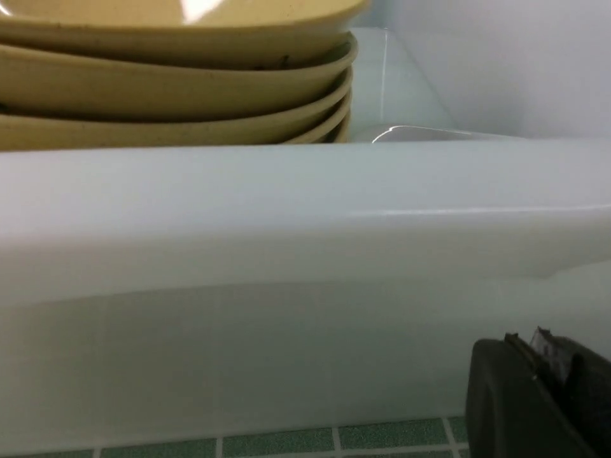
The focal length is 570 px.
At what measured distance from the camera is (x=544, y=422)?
90mm

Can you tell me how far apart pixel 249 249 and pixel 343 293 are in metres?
0.040

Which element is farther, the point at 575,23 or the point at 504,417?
the point at 575,23

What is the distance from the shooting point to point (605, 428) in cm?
8.9

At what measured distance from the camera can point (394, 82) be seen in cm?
51.3

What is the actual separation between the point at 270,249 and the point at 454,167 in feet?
0.163

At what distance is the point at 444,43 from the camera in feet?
1.545

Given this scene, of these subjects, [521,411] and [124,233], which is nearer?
[521,411]

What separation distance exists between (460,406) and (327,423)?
0.179ft

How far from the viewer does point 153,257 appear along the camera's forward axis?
12.5 centimetres

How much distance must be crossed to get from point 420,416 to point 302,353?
83 millimetres

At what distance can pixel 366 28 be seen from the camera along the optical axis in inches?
24.03

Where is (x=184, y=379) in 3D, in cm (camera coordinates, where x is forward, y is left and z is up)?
(18.5, 3.9, -4.9)

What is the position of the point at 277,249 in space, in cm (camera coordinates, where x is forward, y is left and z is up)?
(12.9, 0.6, -0.5)

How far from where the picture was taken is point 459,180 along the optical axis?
0.452 ft

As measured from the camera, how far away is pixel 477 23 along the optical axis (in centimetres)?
41.4

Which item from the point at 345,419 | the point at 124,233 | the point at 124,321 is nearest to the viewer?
the point at 124,233

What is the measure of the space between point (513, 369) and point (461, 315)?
0.245 feet

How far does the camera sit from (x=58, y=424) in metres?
0.198

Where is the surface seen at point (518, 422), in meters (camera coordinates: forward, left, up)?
(0.091, -0.034, -0.031)

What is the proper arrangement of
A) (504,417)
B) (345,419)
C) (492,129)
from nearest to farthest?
(504,417) → (345,419) → (492,129)

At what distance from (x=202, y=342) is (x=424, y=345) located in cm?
7.1

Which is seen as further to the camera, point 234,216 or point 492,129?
point 492,129
